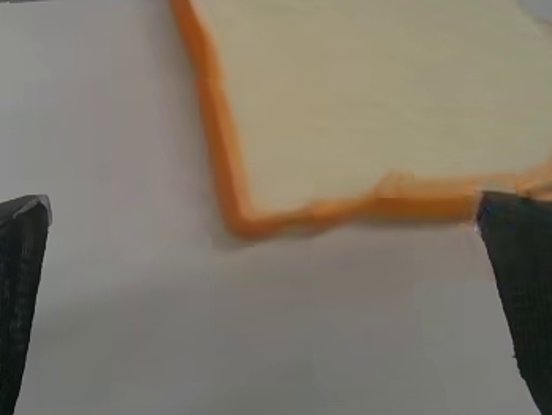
Relative to pixel (22, 233), pixel (220, 54) is further back by 110 mm.
The bread slice at (378, 76) sits 218 mm from the camera.
The distance between the lens and pixel (521, 2) is 302 mm.
Of pixel (293, 235) and pixel (521, 154), the more remote from the camera is pixel (521, 154).
The distance from the camera to pixel (219, 243) is 175 mm.
Straight-line distance, pixel (220, 54) to the bread slice at (378, 76): 57 mm.
